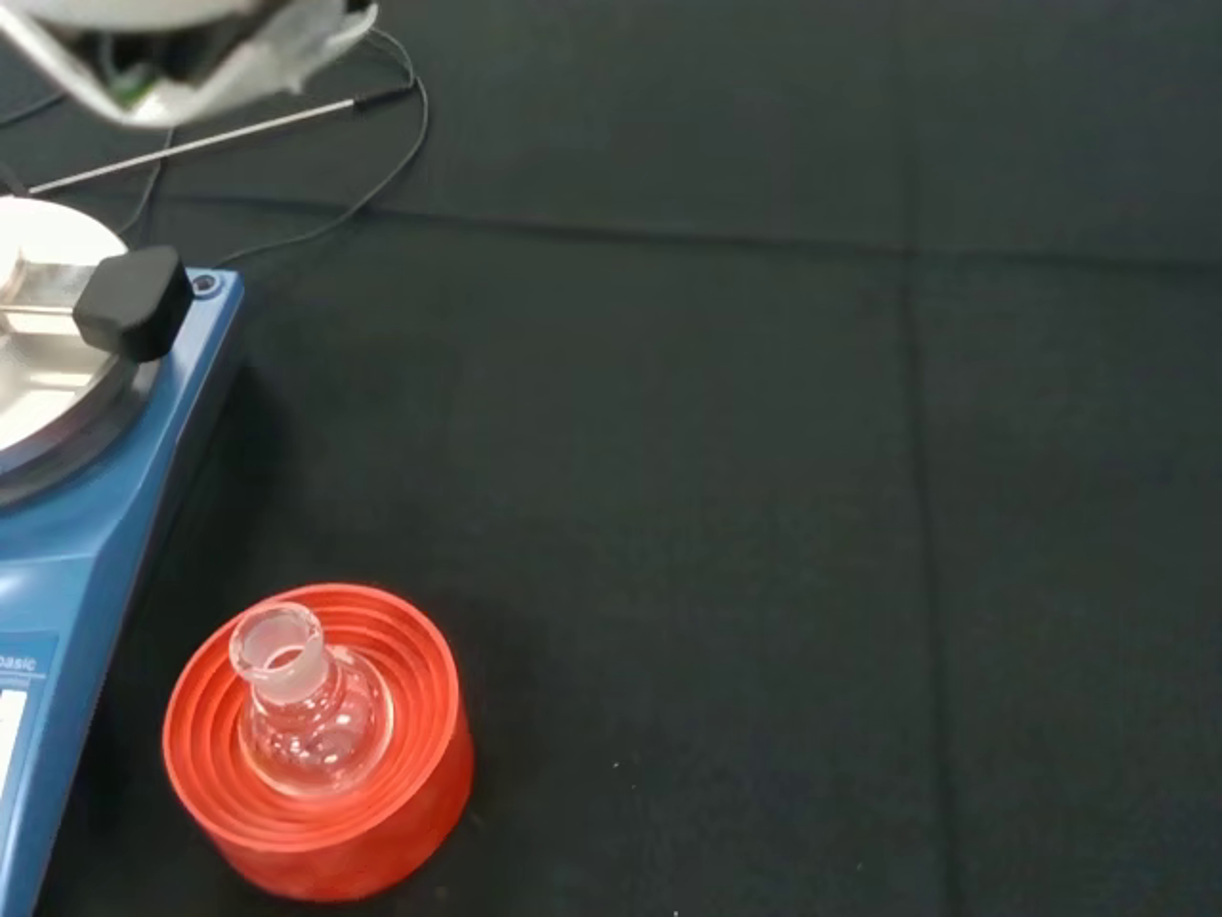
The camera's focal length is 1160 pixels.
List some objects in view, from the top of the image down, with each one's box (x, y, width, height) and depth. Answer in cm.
- red flask stand: [162, 585, 312, 317]; 36.3 cm
- glass flask: [229, 604, 166, 191]; 36.8 cm

